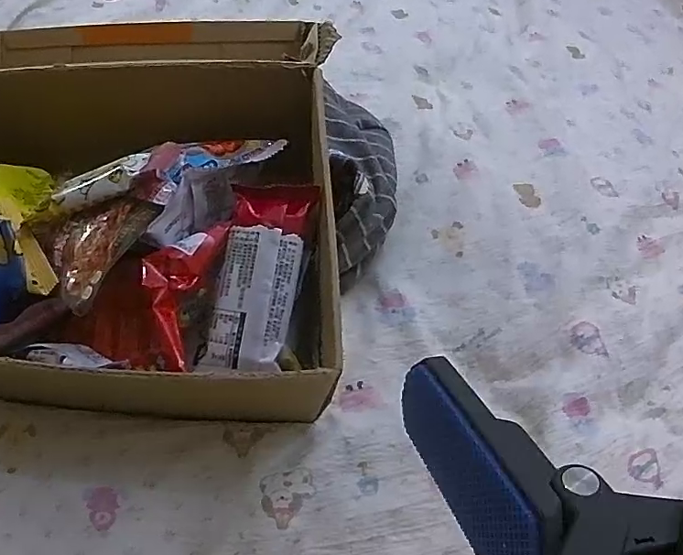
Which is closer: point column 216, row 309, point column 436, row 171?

Point column 216, row 309

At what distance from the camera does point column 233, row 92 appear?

Around 31.9 cm

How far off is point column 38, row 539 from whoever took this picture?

Around 22.8 cm

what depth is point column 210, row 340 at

Around 25.7 cm

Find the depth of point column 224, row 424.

Around 29.1 cm

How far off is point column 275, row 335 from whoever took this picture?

Around 26.0 cm

